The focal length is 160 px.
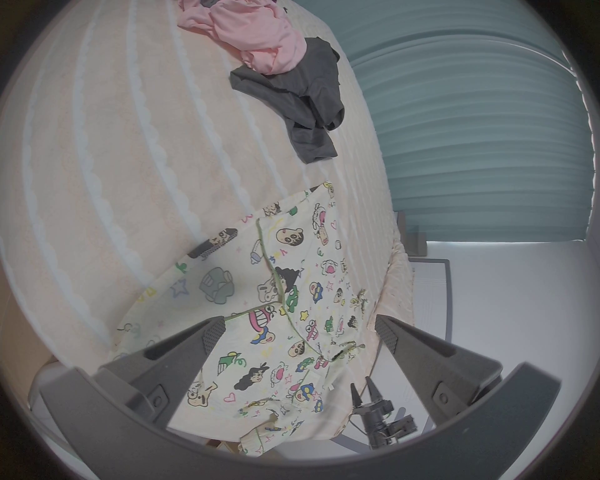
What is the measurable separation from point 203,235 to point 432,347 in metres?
0.21

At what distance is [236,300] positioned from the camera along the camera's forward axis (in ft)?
0.67

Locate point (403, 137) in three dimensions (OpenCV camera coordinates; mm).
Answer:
(829, -814, 1018)

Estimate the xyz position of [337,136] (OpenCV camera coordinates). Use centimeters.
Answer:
(11.5, -31.0, 42.8)

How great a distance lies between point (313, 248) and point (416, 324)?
1034 millimetres

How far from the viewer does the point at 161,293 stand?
134 millimetres

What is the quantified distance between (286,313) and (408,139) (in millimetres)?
1481

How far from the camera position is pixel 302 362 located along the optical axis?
11.74 inches

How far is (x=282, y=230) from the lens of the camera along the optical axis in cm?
25.9

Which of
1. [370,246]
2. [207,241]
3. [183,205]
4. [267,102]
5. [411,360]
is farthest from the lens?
[370,246]

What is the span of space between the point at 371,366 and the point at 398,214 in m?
1.36

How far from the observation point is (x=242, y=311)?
0.688 feet

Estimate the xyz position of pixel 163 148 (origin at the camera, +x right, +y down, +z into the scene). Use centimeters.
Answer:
(-15.1, -10.1, 13.1)

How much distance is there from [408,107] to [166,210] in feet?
5.04

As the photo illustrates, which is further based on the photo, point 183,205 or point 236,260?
point 236,260

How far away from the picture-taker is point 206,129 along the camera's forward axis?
167 mm

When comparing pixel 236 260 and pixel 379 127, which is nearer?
pixel 236 260

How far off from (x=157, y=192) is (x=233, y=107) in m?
0.17

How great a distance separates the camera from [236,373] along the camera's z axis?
0.19 meters

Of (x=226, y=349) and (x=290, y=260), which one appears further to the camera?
(x=290, y=260)

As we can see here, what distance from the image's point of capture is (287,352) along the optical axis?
26.8 cm

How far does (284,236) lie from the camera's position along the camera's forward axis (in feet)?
0.85

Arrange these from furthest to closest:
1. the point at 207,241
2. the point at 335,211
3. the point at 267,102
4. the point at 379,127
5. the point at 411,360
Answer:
1. the point at 379,127
2. the point at 335,211
3. the point at 267,102
4. the point at 207,241
5. the point at 411,360
